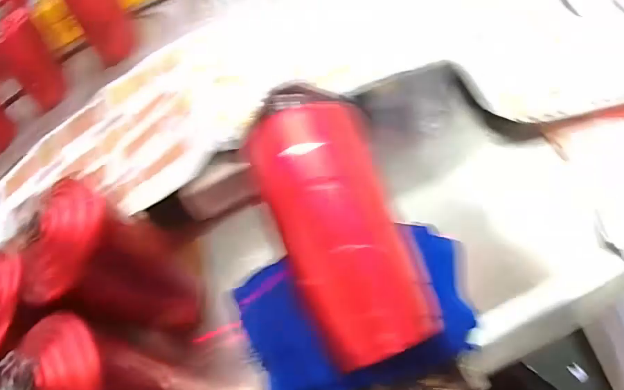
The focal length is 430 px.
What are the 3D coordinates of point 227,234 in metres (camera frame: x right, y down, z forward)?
(-0.079, 0.033, 0.391)

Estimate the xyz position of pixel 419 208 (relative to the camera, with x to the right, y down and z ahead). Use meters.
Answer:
(0.162, 0.020, 0.632)

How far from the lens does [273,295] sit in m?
0.343

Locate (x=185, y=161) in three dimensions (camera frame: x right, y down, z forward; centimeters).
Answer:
(-11.8, -3.5, 38.1)

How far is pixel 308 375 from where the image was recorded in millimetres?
306

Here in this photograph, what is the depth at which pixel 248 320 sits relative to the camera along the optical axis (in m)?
0.350

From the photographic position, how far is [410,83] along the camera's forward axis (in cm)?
41.5

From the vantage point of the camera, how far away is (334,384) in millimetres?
290

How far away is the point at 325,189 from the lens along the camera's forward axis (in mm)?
270

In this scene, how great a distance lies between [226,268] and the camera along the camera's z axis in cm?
37.8

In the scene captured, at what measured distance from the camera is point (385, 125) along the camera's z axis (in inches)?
16.44

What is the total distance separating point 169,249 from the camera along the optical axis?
0.395 m
